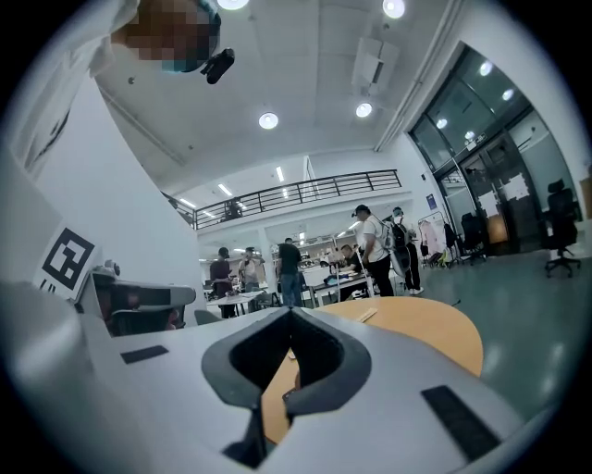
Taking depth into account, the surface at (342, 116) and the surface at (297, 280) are five hundred nineteen centimetres apart.
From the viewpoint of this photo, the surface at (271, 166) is five hundred thirteen centimetres away.
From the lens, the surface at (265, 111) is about three hundred twelve centimetres away.
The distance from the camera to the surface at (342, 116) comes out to three hundred sixty-one centimetres.
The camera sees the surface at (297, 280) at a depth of two hundred sixty-seven centimetres.
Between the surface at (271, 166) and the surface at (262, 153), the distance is eighty-four centimetres.
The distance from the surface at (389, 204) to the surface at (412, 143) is two hundred sixteen centimetres.
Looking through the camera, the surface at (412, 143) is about three hundred eleven centimetres away.
